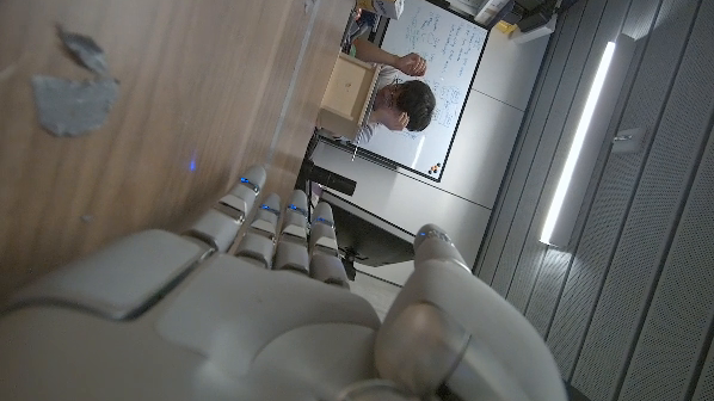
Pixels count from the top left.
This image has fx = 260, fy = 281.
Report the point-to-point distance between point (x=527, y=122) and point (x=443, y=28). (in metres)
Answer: 1.07 m
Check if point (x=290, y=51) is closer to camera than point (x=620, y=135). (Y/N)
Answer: Y
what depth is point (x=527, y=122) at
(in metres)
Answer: 2.41 m
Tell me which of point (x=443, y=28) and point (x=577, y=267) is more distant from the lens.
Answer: point (x=443, y=28)
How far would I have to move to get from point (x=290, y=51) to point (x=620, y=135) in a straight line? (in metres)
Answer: 2.09 m
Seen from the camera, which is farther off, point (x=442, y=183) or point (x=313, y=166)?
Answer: point (x=442, y=183)
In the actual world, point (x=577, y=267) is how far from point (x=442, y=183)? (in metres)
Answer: 1.10 m
